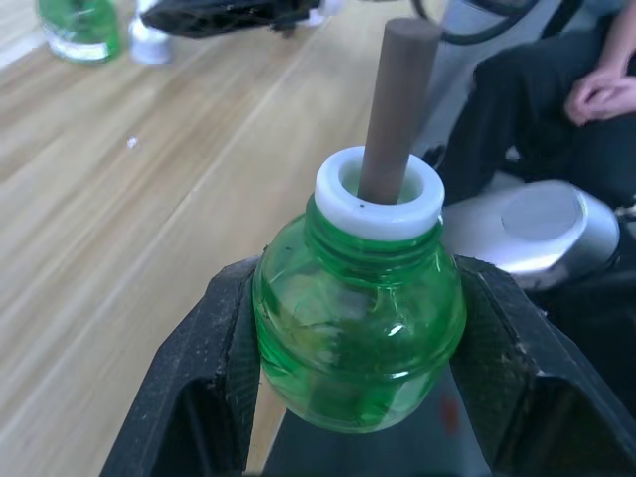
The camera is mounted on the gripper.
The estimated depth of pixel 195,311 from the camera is 71 millimeters.
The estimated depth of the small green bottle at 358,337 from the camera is 67 millimeters.
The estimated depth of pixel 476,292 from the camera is 75 millimeters.
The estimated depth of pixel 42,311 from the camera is 181 millimeters.
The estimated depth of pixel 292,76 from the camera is 313 millimeters.
